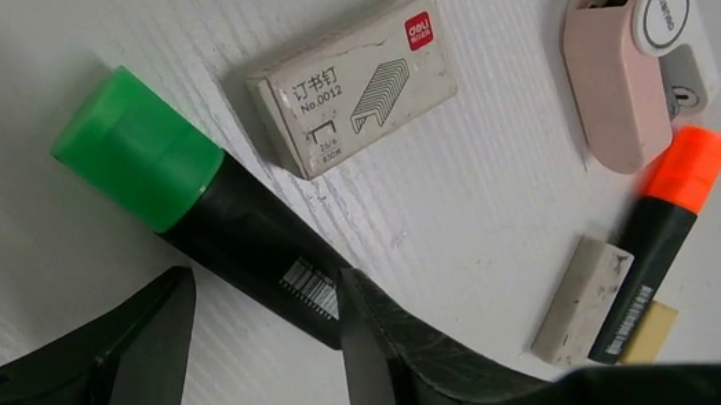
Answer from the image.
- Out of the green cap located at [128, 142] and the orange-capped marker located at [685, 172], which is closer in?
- The green cap
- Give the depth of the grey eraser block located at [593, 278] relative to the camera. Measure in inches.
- Approx. 8.3 in
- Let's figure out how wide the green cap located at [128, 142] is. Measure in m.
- Approx. 0.032 m
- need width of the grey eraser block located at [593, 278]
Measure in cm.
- Approx. 2.3 cm
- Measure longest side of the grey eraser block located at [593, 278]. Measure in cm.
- Approx. 5.3 cm
